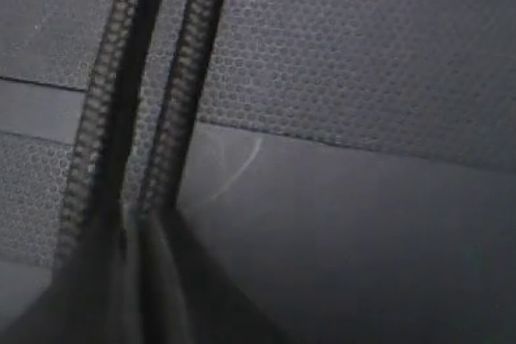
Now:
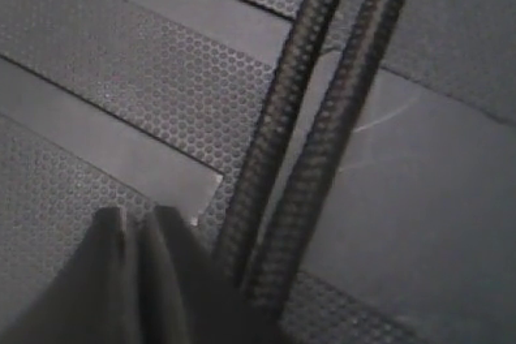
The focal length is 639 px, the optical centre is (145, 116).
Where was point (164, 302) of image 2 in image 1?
on the gripper
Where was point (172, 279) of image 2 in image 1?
on the gripper
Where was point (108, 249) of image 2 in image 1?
on the gripper
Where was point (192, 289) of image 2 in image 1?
on the gripper
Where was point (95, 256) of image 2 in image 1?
on the gripper
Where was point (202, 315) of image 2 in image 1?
on the gripper
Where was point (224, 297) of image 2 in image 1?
on the gripper
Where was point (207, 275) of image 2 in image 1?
on the gripper
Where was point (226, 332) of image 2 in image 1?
on the gripper
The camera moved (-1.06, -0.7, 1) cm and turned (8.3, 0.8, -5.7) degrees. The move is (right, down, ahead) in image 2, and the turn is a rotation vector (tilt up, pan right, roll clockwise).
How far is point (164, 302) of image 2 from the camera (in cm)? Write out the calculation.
Same point in image 1: it moves with the camera, so can't triangulate
Depth by eye ≈ 8.5 cm
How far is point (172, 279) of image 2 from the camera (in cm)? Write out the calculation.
Same point in image 1: it moves with the camera, so can't triangulate
Depth by eye ≈ 8.9 cm
